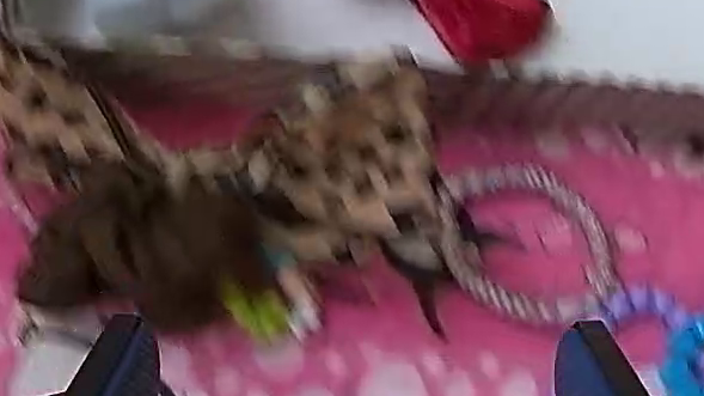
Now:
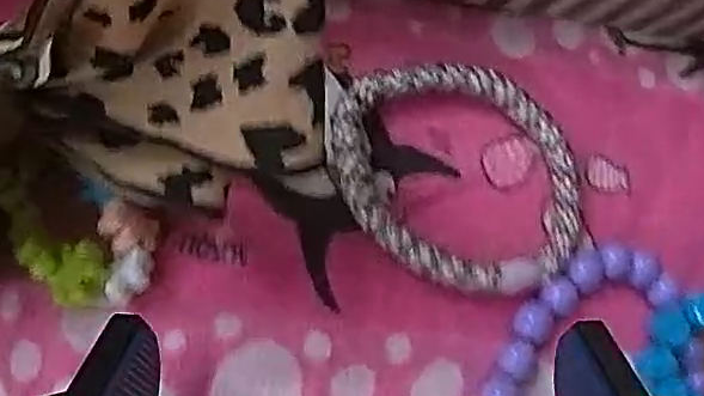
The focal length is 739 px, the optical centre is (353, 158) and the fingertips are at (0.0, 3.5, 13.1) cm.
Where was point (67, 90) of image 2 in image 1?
[272, 193]
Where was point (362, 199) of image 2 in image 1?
[456, 261]
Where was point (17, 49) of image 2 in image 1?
[238, 169]
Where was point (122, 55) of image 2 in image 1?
[312, 170]
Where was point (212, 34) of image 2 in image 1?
[368, 153]
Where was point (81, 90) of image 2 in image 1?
[281, 193]
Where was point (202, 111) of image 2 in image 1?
[363, 204]
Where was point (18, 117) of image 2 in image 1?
[239, 210]
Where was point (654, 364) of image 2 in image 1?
[671, 372]
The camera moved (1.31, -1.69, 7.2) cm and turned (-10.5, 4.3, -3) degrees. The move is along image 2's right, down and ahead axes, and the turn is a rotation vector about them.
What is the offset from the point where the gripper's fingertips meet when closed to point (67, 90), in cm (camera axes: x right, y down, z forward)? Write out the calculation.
In image 1: (272, 193)
Lens distortion: too large to triangulate
Depth by eye ≈ 12.4 cm
Right of the camera ≈ -5.1 cm
Down from the camera ≈ -1.2 cm
Offset = (right, down, depth) − fingertips = (-5.1, -1.2, 12.4) − (0.0, 3.5, 13.1) = (-5.1, -4.7, -0.7) cm
Between the fingers? no
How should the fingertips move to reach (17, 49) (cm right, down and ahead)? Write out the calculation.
In image 1: (238, 169)
Lens distortion: too large to triangulate
Depth by eye ≈ 11.7 cm
Right of the camera ≈ -5.8 cm
Down from the camera ≈ -1.9 cm
Offset = (right, down, depth) − fingertips = (-5.8, -1.9, 11.7) − (0.0, 3.5, 13.1) = (-5.8, -5.4, -1.4) cm
Between the fingers? no
